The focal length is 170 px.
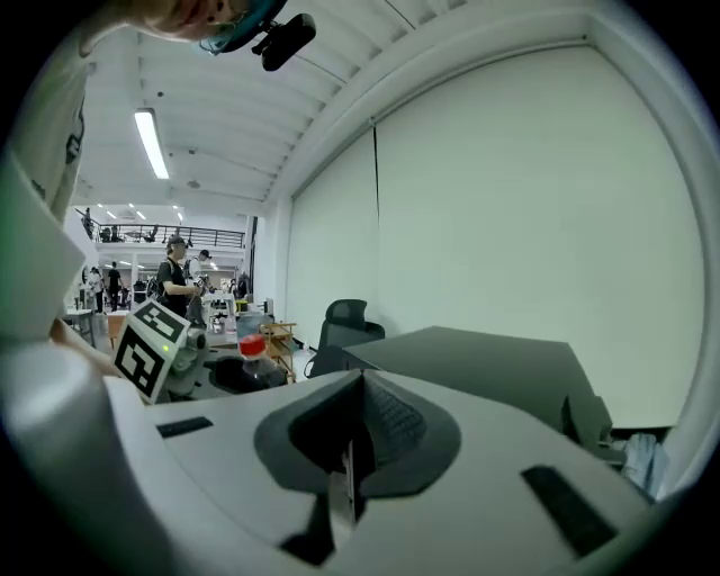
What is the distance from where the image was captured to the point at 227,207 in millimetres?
2735

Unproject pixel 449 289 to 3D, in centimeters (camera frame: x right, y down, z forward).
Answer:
(42.1, 1.0, 78.0)

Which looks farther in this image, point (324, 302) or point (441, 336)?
point (324, 302)

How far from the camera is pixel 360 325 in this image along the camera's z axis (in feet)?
3.181

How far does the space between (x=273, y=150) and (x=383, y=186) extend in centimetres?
188.0

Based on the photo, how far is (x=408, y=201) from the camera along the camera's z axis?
3.116 feet

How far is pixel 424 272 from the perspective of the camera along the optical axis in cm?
88.3

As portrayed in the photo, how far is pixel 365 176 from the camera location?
124.2 cm

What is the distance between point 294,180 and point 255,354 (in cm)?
262.0

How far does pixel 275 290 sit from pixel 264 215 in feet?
6.609

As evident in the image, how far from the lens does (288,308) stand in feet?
7.974

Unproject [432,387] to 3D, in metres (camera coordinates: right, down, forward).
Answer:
(0.036, 0.052, 0.078)

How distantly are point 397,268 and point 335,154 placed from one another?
152.0 cm

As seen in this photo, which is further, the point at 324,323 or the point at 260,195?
the point at 260,195

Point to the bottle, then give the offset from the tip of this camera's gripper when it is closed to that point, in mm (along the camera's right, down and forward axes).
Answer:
[252, 358], offset (-115, 25, 52)

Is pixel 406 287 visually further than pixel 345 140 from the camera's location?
No

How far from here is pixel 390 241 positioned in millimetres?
1056

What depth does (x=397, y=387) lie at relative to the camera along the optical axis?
0.081 m
